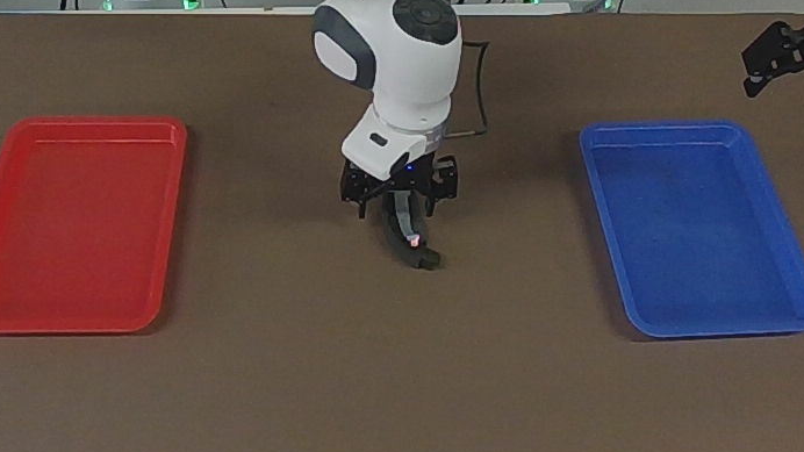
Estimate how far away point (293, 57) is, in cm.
118.1
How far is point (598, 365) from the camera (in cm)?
89.2
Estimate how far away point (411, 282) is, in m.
0.951
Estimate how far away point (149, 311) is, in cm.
90.1
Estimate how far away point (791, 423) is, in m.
0.855
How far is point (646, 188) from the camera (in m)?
1.040
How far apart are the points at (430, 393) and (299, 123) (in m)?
0.448
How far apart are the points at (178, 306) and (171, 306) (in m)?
0.009
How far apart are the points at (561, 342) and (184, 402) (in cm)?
47.4
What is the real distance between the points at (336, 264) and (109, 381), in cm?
31.6
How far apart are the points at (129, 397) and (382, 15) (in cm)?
54.6
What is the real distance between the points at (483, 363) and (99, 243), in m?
0.536
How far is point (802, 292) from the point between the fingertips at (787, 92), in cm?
30.9
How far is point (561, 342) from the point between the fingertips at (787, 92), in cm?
39.5
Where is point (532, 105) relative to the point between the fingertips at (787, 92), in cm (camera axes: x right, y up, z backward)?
-20.3, 0.8, -33.9
